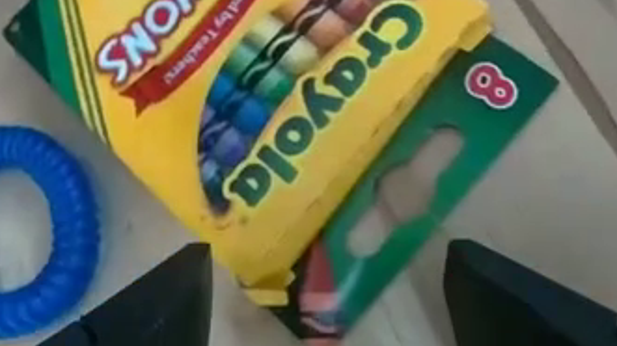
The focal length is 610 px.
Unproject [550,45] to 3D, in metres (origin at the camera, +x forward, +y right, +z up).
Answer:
(0.122, 0.048, 0.025)

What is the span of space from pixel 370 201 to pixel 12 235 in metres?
0.088

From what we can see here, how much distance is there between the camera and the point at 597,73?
11.7cm

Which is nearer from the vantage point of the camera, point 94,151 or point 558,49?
point 558,49

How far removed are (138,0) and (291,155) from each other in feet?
0.184

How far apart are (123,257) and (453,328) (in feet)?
0.239

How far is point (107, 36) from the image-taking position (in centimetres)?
14.0

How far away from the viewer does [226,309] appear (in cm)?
12.4

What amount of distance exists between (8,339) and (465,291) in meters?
0.103

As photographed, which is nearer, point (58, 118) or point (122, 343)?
point (122, 343)

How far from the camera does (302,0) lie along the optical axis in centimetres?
12.7

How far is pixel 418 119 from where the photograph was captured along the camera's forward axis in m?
0.122

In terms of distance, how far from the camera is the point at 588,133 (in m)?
0.115

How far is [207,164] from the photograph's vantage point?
122 mm

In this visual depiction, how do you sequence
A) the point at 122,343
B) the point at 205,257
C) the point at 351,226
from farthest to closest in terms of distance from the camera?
the point at 351,226
the point at 205,257
the point at 122,343

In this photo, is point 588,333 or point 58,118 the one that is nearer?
point 588,333

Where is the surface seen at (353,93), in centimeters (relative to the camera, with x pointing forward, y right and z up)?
(11.8, 0.8, 1.5)

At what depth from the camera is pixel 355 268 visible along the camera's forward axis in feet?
0.388

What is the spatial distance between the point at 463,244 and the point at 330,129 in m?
0.033

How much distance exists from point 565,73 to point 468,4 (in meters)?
0.023

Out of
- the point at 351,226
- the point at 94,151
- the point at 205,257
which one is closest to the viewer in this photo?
the point at 205,257

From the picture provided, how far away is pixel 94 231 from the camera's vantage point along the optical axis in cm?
13.2

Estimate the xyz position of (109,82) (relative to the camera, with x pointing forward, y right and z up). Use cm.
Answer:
(13.6, -4.5, 2.0)
